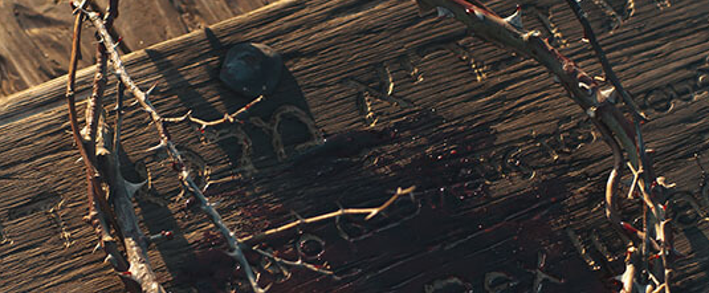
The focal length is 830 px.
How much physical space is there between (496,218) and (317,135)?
497 millimetres

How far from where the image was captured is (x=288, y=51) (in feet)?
7.19

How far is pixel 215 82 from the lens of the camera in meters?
2.14

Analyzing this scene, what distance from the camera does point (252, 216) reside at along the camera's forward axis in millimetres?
2068

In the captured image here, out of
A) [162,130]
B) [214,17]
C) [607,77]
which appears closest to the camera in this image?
[162,130]

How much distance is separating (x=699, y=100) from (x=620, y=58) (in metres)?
0.23

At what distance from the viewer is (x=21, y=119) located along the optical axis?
81.6 inches

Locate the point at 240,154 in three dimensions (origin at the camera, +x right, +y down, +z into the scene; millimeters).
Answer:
(-289, 20, 2103)

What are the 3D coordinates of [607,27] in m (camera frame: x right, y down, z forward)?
(0.68, -0.32, 2.32)

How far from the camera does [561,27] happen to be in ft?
7.51

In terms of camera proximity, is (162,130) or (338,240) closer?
(162,130)

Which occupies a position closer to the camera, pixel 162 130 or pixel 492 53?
pixel 162 130

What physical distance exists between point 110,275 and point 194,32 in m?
0.66

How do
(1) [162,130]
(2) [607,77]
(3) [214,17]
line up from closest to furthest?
(1) [162,130], (2) [607,77], (3) [214,17]

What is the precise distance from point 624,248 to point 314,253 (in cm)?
78

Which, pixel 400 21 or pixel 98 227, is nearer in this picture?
pixel 98 227

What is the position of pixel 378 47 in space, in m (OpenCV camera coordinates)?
(0.06, -0.26, 2.22)

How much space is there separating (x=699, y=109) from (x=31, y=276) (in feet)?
5.80

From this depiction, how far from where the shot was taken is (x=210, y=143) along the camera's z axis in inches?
82.7

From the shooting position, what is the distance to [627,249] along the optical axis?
7.01 feet

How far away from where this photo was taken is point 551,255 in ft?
7.03

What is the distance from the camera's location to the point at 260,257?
80.5 inches

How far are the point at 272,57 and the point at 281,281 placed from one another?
57cm
